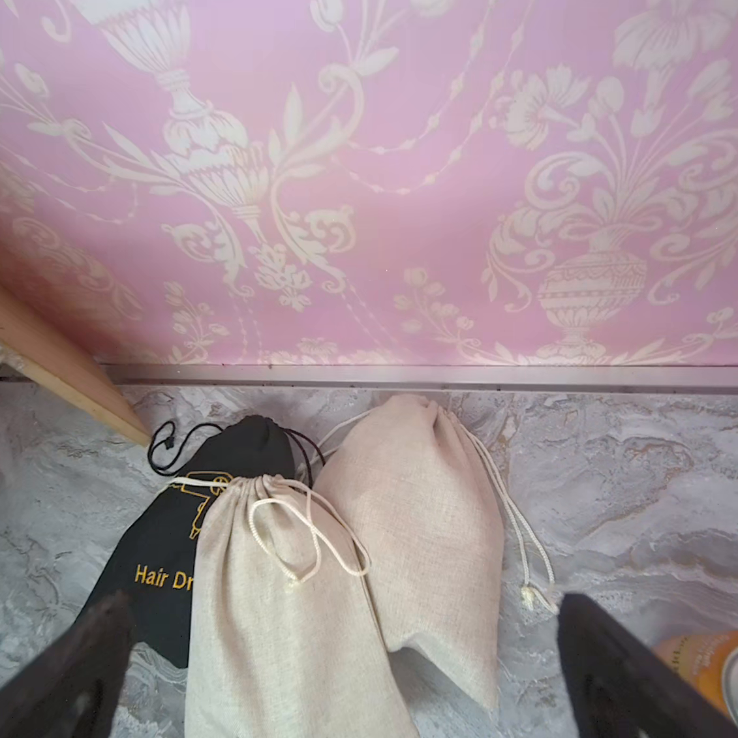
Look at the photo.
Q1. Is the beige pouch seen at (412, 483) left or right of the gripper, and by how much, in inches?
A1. For the beige pouch seen at (412, 483): 2.5 in to the right.

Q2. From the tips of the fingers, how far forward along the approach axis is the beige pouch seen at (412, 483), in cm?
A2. Roughly 24.2 cm.

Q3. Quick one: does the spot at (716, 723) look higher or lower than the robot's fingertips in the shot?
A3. In the shot, the spot at (716, 723) appears lower than the robot's fingertips.

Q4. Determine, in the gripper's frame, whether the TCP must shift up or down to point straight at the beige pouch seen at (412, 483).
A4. In the gripper's own frame, the vertical direction toward the beige pouch seen at (412, 483) is down.

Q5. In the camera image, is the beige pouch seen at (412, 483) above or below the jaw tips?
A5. In the camera image, the beige pouch seen at (412, 483) is above the jaw tips.

